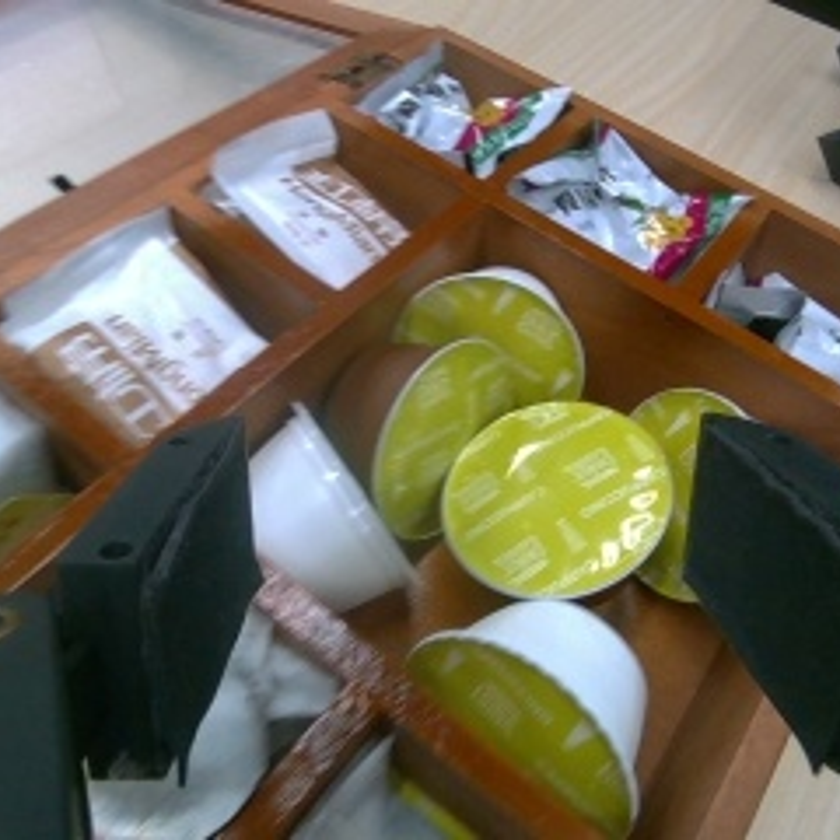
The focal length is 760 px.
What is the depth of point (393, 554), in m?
0.159
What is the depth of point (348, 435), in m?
0.186
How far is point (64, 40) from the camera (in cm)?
31.4
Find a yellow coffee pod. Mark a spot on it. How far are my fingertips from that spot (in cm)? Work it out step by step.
Where the fingertips would meet: at (464, 470), depth ≈ 11.4 cm
Yellow coffee pod: at (554, 498), depth ≈ 17.6 cm
Forward = object depth - fingertip depth = 17.6 - 11.4 = 6.2 cm
Right of the fingertips ≈ 2.6 cm
Down from the fingertips ≈ 1.1 cm
Total distance = √(forward² + right² + down²) = √(6.2² + 2.6² + 1.1²) = 6.8 cm
